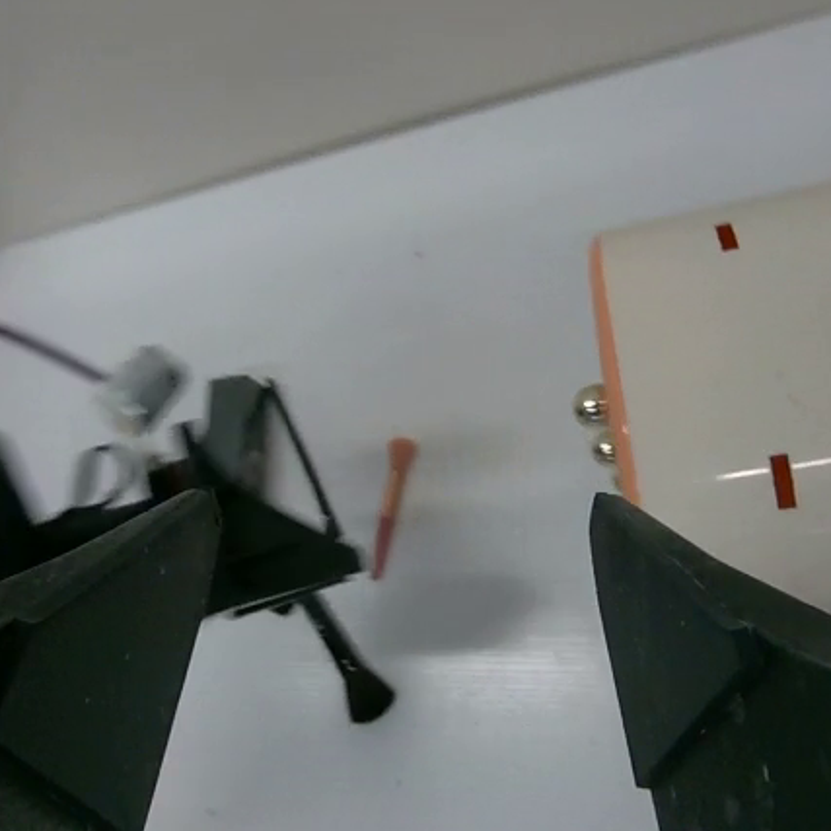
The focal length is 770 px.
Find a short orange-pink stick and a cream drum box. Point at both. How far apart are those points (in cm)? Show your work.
Short orange-pink stick: at (394, 501), depth ≈ 62.5 cm
Cream drum box: at (822, 361), depth ≈ 30.4 cm
Offset in the image plane ≈ 20.8 cm
Depth offset = 62.5 - 30.4 = 32.1 cm
Distance = √(offset in the image plane² + depth offset²) = √(20.8² + 32.1²) = 38.2 cm
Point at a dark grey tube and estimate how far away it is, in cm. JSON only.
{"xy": [236, 434], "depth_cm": 66.1}
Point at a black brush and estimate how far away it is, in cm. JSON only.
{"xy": [341, 658], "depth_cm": 59.3}
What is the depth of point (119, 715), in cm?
10.5
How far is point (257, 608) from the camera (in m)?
0.400
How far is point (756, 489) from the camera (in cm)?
30.8
